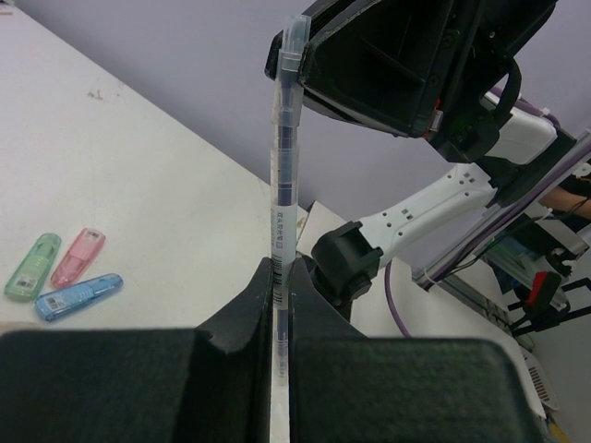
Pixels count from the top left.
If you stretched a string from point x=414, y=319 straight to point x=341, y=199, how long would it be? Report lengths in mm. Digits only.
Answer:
284
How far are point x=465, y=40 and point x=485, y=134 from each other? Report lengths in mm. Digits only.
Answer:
134
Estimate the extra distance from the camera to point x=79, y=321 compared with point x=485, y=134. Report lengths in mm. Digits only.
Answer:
76
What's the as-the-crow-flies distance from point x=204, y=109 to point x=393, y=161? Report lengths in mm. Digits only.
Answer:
401
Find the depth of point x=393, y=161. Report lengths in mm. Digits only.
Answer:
715
